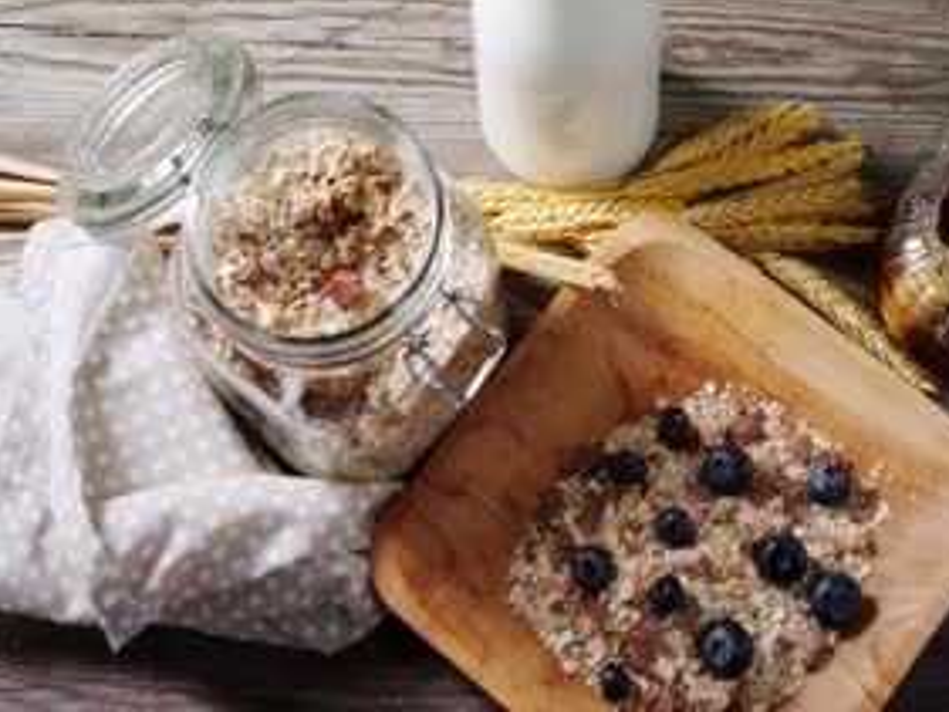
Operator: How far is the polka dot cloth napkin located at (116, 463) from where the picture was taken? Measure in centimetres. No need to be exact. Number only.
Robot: 89
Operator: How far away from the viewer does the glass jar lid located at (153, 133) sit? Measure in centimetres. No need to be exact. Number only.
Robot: 89
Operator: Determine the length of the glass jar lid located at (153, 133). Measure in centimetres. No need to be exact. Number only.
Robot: 8
